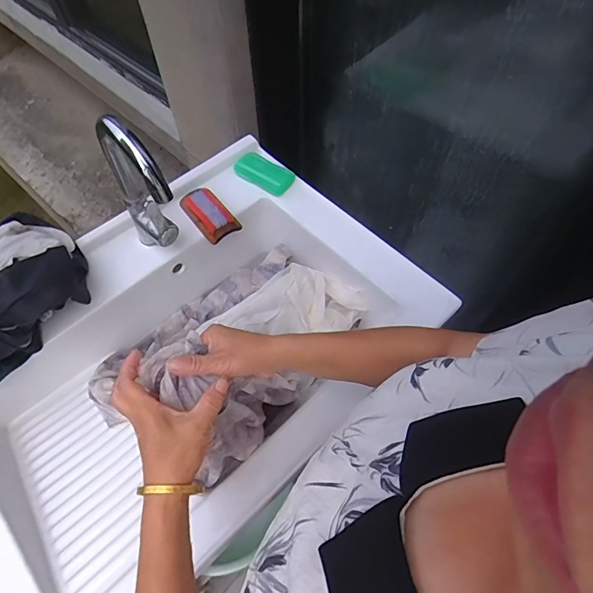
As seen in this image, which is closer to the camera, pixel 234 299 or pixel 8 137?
pixel 234 299

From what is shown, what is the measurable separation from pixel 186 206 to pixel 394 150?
14.73 inches

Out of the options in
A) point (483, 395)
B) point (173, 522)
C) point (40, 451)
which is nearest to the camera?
point (483, 395)

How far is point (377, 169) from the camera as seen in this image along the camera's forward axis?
789 millimetres

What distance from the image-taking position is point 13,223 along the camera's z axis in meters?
0.61

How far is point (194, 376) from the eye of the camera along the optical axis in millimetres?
442

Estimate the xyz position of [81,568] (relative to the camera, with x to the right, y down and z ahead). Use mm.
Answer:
(-256, 323, 495)

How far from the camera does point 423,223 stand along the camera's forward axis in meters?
0.80

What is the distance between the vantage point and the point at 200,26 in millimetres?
772

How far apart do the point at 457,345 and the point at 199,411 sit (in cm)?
26.9

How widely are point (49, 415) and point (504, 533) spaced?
66.9cm

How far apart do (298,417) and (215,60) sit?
67.7cm

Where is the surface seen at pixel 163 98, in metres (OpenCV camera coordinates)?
(-0.378, -0.564, 1.187)

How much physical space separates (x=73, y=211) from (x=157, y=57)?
928 mm

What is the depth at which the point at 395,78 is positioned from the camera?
1037mm

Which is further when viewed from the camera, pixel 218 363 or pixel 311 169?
pixel 311 169

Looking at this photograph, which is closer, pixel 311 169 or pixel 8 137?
pixel 311 169

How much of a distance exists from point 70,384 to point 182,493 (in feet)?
1.37

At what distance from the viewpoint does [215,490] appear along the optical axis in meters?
0.53

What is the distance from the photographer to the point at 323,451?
32.4 cm

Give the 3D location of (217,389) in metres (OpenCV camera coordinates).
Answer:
(-0.079, 0.093, 0.414)

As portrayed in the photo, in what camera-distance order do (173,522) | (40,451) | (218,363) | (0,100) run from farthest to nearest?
(0,100) → (40,451) → (218,363) → (173,522)

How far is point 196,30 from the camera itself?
79.9cm
